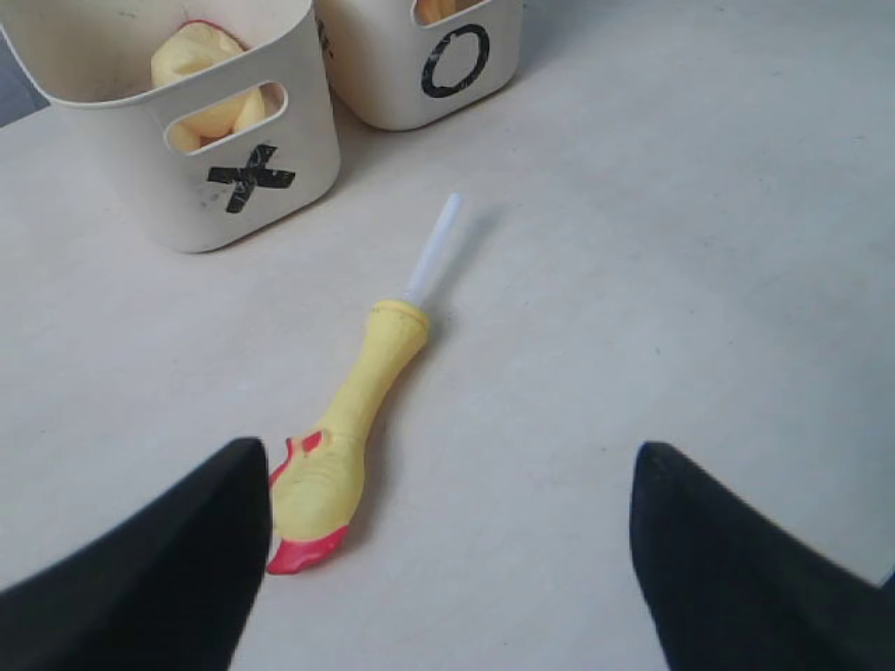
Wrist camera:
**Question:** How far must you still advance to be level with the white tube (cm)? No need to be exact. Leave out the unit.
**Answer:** 39

